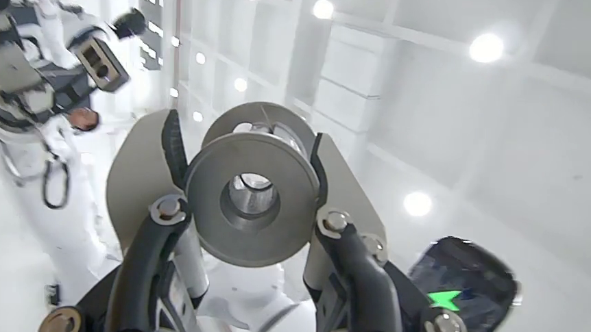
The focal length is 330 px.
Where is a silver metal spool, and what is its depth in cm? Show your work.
Position in the image: (251, 190)
Opposite edges: (251, 131), (251, 266)
Size in the image = 266 - 131 = 135 px
Physical size ≈ 4.8 cm
Distance from the camera = focal length × physical size / size in the image = 330 × 4.8 / 135 = 11.7 cm
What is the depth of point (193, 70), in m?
8.41
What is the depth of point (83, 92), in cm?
42.9
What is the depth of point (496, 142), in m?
4.03
